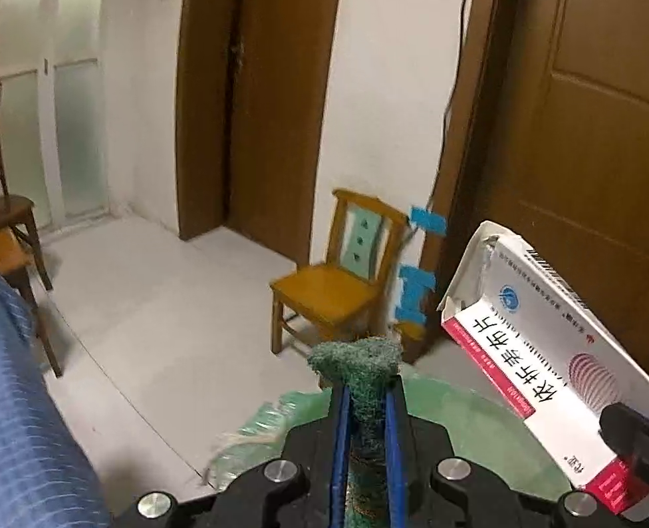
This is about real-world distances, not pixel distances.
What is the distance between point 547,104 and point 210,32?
1.58m

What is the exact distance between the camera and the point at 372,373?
10.7cm

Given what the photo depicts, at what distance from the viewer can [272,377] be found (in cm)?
143.6

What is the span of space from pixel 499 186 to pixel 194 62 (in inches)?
60.04

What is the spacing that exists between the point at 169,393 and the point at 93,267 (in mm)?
1082

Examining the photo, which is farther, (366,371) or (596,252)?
(596,252)

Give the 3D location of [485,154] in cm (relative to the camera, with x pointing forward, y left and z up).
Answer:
(123.3, -51.9, 36.6)

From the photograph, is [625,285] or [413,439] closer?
[413,439]

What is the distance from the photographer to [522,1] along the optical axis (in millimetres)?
967

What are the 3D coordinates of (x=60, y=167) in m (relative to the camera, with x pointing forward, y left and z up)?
(2.223, 1.747, 0.656)

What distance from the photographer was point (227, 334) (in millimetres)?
1629

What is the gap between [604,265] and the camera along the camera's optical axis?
3.562 ft

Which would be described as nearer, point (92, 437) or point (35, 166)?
point (92, 437)

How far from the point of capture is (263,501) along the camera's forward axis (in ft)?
0.20

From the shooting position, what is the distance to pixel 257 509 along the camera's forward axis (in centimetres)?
6.0

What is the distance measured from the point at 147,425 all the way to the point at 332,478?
1334 millimetres

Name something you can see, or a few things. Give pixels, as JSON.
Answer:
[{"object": "box", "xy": [538, 367]}, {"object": "small yellow chair", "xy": [346, 281]}]

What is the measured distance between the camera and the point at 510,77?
3.600 ft
